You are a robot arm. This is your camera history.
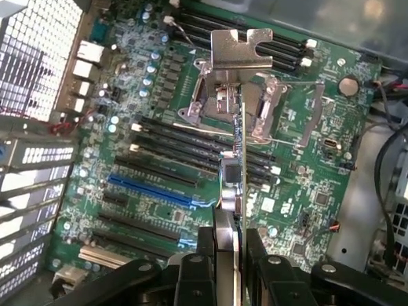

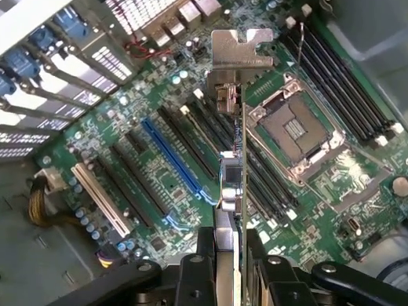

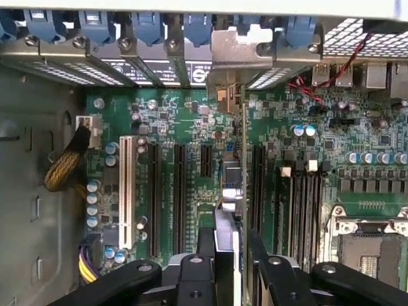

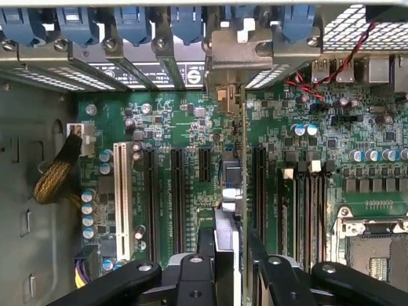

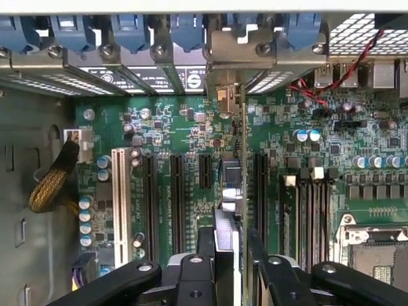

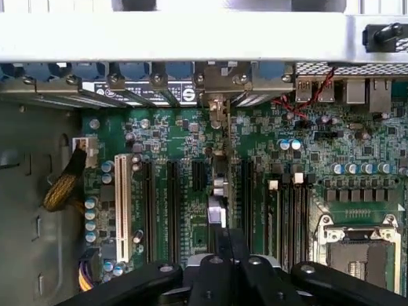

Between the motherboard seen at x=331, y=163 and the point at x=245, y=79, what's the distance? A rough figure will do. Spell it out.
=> fifteen centimetres
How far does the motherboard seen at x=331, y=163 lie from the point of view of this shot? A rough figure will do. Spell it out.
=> twenty-six centimetres
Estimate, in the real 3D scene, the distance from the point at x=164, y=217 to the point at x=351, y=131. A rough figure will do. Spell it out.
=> seventeen centimetres
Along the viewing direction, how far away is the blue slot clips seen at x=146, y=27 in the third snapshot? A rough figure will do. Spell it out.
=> twelve centimetres
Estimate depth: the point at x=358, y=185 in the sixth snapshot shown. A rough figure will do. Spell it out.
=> twenty-six centimetres
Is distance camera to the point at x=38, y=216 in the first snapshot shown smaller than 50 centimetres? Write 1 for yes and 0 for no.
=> 1
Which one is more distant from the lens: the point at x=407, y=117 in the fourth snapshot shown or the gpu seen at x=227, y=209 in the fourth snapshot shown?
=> the point at x=407, y=117 in the fourth snapshot shown
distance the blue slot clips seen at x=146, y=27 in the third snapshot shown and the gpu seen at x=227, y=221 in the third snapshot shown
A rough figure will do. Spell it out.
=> nine centimetres
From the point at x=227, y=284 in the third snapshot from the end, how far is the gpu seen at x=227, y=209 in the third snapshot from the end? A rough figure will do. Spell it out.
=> four centimetres
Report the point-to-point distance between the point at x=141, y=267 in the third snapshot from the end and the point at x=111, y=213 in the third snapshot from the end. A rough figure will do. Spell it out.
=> fourteen centimetres
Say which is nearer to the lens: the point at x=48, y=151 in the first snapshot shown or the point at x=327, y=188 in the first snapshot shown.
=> the point at x=48, y=151 in the first snapshot shown
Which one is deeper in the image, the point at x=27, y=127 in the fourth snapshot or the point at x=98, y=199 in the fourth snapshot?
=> the point at x=98, y=199 in the fourth snapshot
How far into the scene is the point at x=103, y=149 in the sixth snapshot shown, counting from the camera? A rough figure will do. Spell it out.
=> twenty-six centimetres
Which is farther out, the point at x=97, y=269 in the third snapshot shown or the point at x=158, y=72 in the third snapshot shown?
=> the point at x=97, y=269 in the third snapshot shown
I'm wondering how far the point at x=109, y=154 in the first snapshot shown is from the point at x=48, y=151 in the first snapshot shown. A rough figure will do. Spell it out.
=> seven centimetres
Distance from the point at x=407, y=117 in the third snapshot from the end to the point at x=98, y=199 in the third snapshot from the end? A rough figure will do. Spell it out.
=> twenty-five centimetres
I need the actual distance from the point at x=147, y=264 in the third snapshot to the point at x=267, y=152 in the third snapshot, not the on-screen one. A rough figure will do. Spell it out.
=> sixteen centimetres
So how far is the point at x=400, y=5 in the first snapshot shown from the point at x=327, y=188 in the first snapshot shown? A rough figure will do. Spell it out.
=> eighteen centimetres
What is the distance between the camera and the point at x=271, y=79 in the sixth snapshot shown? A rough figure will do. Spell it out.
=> fourteen centimetres
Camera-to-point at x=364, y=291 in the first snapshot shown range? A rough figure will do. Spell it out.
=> nine centimetres
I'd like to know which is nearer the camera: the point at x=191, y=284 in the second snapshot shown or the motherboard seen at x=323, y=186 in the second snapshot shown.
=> the point at x=191, y=284 in the second snapshot shown
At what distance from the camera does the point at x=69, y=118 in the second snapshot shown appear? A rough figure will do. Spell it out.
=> thirty centimetres
